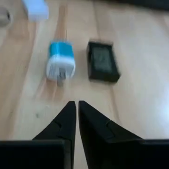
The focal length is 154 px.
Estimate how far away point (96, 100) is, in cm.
16.6
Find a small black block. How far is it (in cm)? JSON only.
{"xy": [103, 61], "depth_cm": 19.0}
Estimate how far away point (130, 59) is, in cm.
22.2
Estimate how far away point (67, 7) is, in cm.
29.5
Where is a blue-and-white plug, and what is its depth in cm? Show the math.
Position in the image: (60, 60)
Edge pixels: (48, 60), (74, 60)
Size in the image = 74 − 48 = 26 px
True size ≈ 2.8 cm
Depth = focal length × true size ÷ size in the image = 154 × 2.8 ÷ 26 = 16.6 cm
